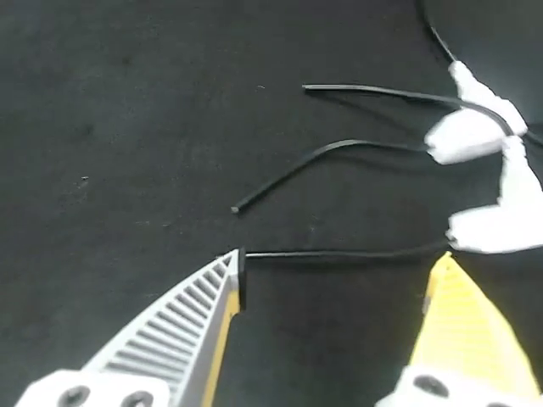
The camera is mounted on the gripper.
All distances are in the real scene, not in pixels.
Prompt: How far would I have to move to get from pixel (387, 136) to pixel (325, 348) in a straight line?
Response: approx. 13 centimeters

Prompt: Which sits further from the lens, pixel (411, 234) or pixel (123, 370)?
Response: pixel (411, 234)

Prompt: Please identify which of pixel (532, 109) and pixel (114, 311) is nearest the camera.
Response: pixel (114, 311)

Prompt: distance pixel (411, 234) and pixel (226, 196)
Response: approx. 11 centimeters

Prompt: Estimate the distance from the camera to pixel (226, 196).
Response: approx. 21 centimeters

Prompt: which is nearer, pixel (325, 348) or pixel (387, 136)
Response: pixel (325, 348)

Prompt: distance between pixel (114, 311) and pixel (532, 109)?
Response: approx. 29 centimeters

